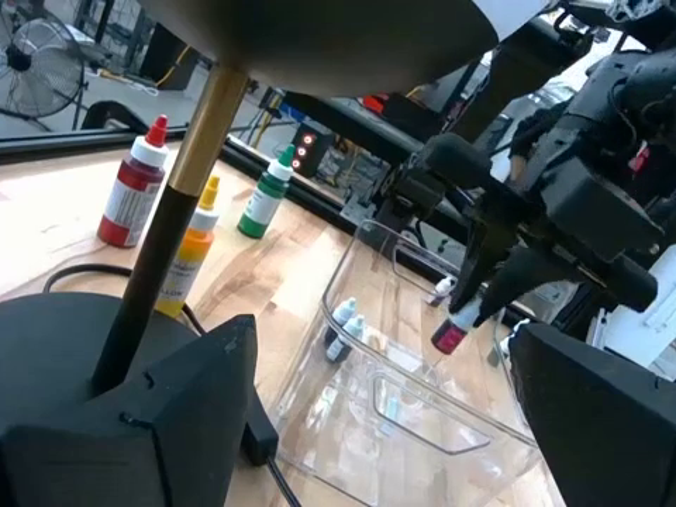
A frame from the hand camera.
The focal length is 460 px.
**what is distance of point (76,482) to the camera
Answer in a sentence.**
In camera coordinates, point (76,482) has a depth of 4.4 cm.

**Farther one, point (455,414) or point (359,131)? Answer in a sentence.**
Given point (455,414) and point (359,131), the farther one from the lens is point (359,131).

**farther from camera: point (589,190) or point (127,52)? Answer in a sentence.**
Of the pair point (589,190) and point (127,52), the one farther out is point (127,52).

